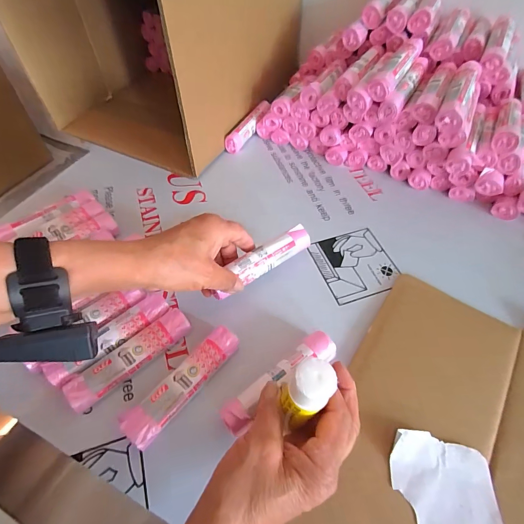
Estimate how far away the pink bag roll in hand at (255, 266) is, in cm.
35.3
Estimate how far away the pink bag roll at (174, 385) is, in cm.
30.3
